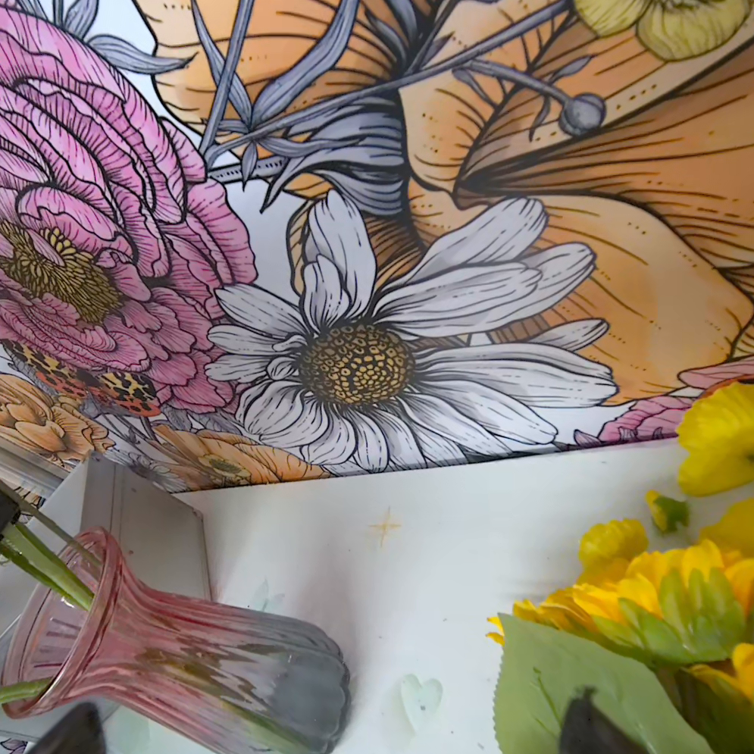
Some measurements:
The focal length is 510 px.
Counting only the direction the gripper points, the vase @ <239, 677> is ahead of the jaw tips by 6 inches.
